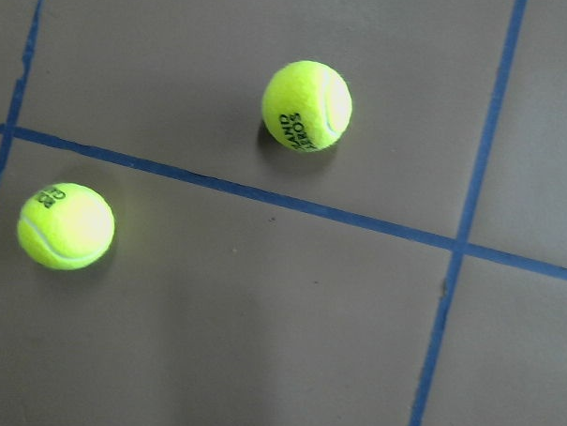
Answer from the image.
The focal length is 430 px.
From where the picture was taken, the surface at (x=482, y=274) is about 36.9 centimeters away.
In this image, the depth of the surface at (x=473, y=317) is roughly 36.9 centimeters.
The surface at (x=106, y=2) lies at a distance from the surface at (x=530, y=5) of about 36.6 centimeters.
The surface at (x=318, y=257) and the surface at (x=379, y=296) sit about 6.1 centimeters from each other.
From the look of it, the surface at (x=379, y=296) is 37.0 centimeters from the camera.
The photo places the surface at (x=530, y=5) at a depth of 36.8 centimeters.
